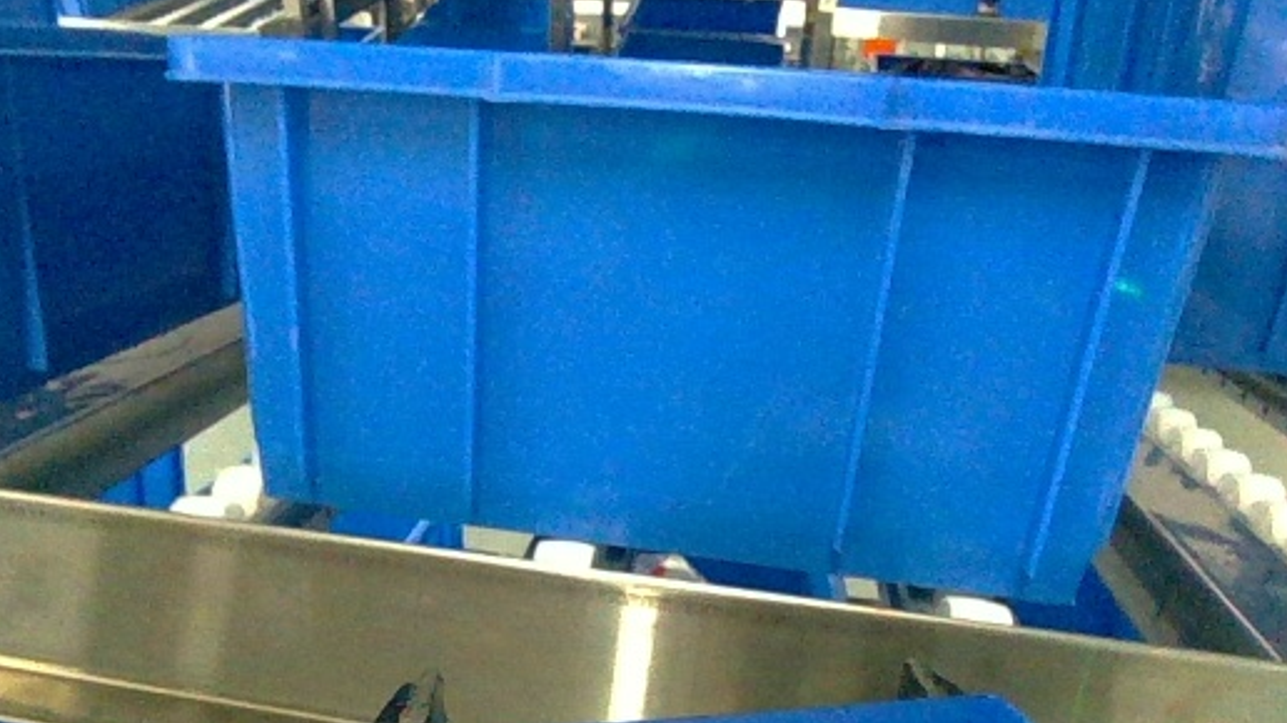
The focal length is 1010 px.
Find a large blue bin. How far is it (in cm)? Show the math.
Position in the image: (619, 317)
Endpoints: (244, 281), (1162, 352)
Apparent span = √((1162 - 244)² + (352 - 281)²) = 921 px
Actual span ≈ 30.8 cm
Distance = focal length × actual span / apparent span = 1010 × 30.8 / 921 = 33.8 cm
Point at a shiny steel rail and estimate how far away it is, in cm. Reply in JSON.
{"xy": [248, 644], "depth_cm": 34.3}
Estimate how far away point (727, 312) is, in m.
0.332
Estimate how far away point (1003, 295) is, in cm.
31.5
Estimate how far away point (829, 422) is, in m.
0.342
